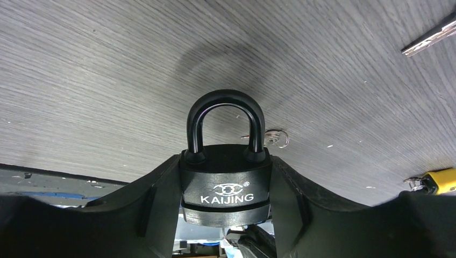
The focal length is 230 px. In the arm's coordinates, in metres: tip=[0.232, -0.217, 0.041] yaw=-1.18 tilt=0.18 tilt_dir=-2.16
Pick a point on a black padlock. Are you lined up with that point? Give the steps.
Black padlock: pixel (225, 185)
Going straight down, the gripper lands at: (223, 158)
Gap right in the image ≈ 0.000 m
Gap up in the image ≈ 0.017 m (measured in the arm's xy plane; from this camera angle, the point appears below the landing spot)
Image right, in the arm's axes = (cos(yaw), sin(yaw)) = (cos(-1.18), sin(-1.18)) = (0.381, -0.925)
Image up, in the arm's axes = (-sin(yaw), cos(yaw)) = (0.925, 0.381)
Move = gap right * image right + gap up * image up = 0.000 * (0.381, -0.925) + 0.017 * (0.925, 0.381) = (0.016, 0.006) m
New position = tip + move = (0.232, -0.217) + (0.016, 0.006) = (0.248, -0.211) m
Length of the move = sqrt(0.016^2 + 0.006^2) = 0.017 m
Lined up (within 0.02 m)? 0.017 < 0.02, so yes
